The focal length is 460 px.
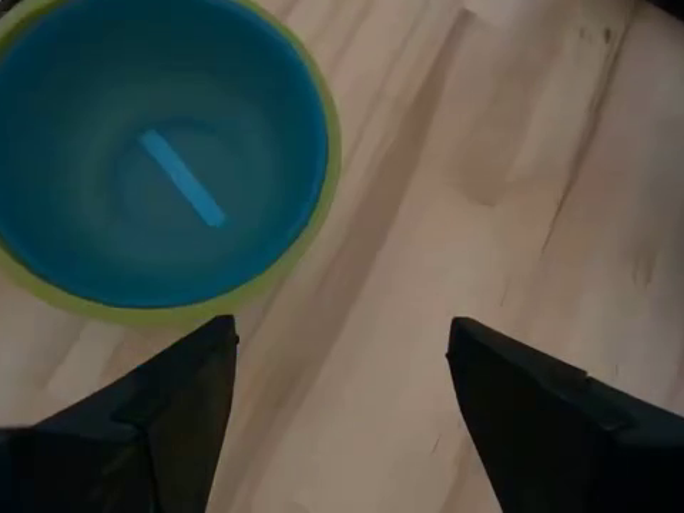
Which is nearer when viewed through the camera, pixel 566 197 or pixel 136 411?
pixel 136 411

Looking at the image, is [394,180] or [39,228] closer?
[39,228]

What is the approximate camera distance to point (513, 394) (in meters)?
0.081

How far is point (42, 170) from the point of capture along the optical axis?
23.8 cm

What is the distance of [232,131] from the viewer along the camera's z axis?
11.57 inches

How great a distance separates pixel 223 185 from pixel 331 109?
8.5 cm

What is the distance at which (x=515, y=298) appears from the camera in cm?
34.9

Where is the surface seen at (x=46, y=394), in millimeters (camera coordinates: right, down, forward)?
(-174, 81, 258)

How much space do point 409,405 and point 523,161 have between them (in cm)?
21.4

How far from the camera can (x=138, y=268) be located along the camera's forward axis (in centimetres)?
24.9

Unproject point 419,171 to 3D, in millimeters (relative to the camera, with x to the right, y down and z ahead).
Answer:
(58, -64, 355)

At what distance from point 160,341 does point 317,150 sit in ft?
0.499

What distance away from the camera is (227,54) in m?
0.276

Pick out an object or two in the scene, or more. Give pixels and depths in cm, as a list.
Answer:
- large olive-green bowl [308,234]: 23.8 cm

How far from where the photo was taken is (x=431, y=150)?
362 millimetres

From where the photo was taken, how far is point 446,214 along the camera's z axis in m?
0.351

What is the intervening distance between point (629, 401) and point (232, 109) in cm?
27.4

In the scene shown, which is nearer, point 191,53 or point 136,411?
point 136,411
